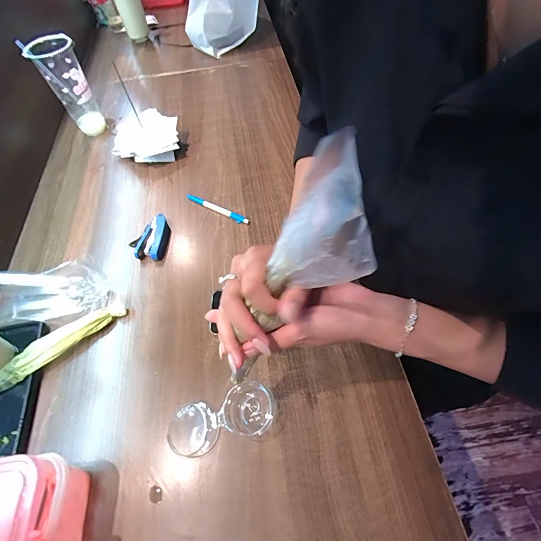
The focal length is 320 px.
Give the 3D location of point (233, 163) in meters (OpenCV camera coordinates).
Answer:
(-0.078, -0.225, 0.673)

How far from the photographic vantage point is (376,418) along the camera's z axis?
39.0 cm

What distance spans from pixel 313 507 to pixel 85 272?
0.430 metres

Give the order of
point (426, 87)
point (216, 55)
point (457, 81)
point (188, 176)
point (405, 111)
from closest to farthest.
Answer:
point (457, 81), point (426, 87), point (405, 111), point (188, 176), point (216, 55)

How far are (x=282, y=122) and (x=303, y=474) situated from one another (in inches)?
27.11

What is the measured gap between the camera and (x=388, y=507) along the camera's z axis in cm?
34.2

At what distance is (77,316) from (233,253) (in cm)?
25.0

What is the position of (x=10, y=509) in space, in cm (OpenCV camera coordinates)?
(-23.9, 21.9, 29.5)

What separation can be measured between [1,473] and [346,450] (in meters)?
0.354

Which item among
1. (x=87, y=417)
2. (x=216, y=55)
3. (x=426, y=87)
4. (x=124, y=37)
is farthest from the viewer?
(x=124, y=37)

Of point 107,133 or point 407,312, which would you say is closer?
point 407,312

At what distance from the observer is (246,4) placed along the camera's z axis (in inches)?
35.39

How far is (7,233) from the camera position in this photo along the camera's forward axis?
0.559 meters

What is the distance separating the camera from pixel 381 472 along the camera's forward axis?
1.181ft

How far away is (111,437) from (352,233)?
38.6cm

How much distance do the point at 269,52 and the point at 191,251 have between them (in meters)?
0.720

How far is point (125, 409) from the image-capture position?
0.416 m

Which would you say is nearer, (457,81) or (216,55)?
(457,81)

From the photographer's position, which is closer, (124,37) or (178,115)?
(178,115)

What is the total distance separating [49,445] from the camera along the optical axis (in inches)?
15.39

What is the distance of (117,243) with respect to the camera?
22.30 inches

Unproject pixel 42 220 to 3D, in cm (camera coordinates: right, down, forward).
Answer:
(-43.2, -9.5, 60.8)

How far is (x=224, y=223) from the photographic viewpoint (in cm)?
58.0
